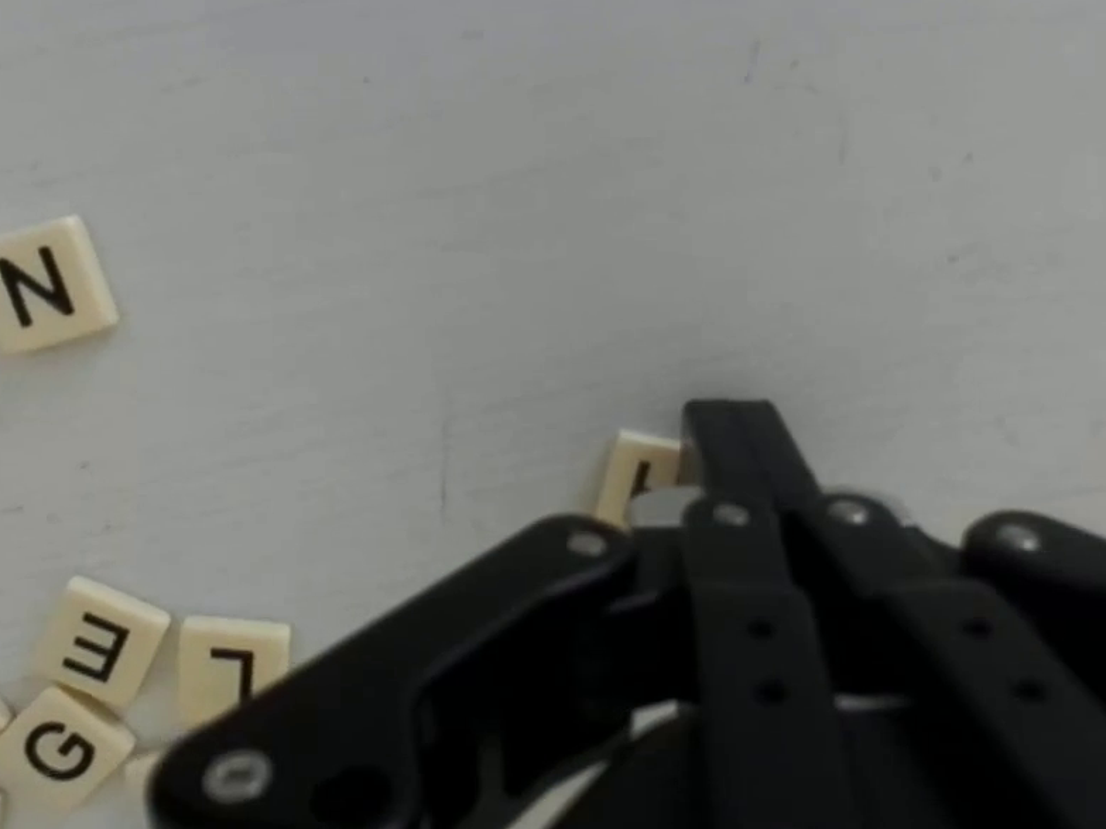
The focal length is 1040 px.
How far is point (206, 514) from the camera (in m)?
0.180
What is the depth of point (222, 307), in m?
0.172
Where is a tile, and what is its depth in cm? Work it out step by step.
Position in the image: (31, 267)
Edge pixels: (22, 230), (59, 342)
Size in the image = sqrt((59 - 22)**2 + (342 - 230)**2) = 118 px
True size ~ 1.9 cm
Depth = focal length * true size / size in the image = 1040 * 1.9 / 118 = 16.7 cm
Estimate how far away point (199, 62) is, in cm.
16.4
